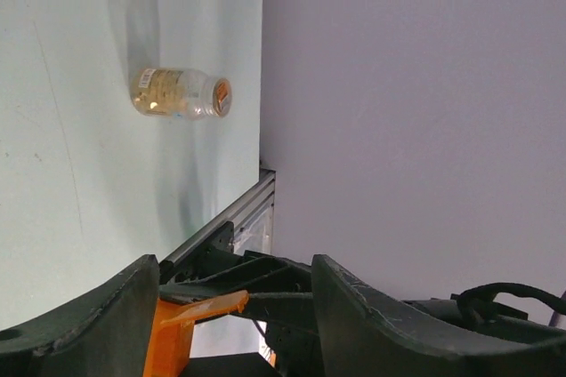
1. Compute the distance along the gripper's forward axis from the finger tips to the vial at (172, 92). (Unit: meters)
0.246 m.
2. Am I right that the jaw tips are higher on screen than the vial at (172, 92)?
No.
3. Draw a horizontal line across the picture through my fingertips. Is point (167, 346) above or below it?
Below.
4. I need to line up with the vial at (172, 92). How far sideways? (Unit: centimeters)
Left by 6.3 cm.
